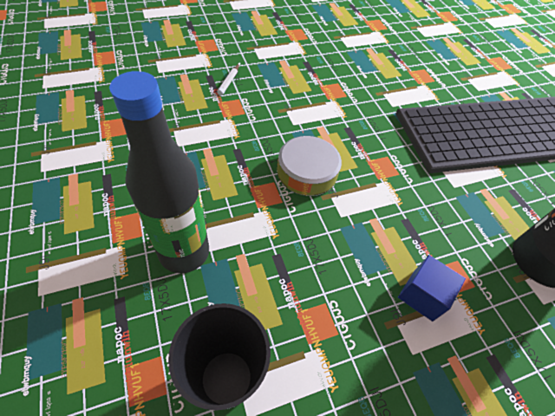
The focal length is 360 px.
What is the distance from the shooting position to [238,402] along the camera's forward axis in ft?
0.798

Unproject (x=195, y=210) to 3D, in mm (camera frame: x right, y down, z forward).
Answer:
(-76, 2, 334)

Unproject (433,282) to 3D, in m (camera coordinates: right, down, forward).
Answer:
(0.164, 0.078, 0.377)

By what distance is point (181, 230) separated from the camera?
1.110 ft

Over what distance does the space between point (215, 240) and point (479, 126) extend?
1.470ft

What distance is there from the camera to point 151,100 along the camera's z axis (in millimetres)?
235

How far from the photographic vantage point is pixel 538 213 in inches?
19.53

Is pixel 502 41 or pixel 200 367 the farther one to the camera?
pixel 502 41

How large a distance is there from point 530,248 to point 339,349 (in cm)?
26.2

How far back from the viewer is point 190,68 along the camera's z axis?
0.624 meters

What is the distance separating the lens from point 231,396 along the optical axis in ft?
1.110

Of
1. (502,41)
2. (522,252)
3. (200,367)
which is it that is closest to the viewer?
(200,367)

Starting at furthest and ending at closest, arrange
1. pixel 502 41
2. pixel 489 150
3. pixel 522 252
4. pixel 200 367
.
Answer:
pixel 502 41 > pixel 489 150 > pixel 522 252 > pixel 200 367

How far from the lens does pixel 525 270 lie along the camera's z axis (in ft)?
1.440

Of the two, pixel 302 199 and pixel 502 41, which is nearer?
pixel 302 199

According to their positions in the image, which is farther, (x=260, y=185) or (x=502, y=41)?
(x=502, y=41)

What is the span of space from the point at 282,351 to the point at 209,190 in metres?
0.225

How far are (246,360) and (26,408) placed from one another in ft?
0.661

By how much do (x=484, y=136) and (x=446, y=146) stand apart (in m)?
0.073

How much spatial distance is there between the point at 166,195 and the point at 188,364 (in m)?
0.141

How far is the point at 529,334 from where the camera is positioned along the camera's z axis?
39.8 centimetres

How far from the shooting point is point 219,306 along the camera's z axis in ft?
0.918

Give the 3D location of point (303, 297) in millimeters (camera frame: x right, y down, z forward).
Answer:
(29, 101, 403)
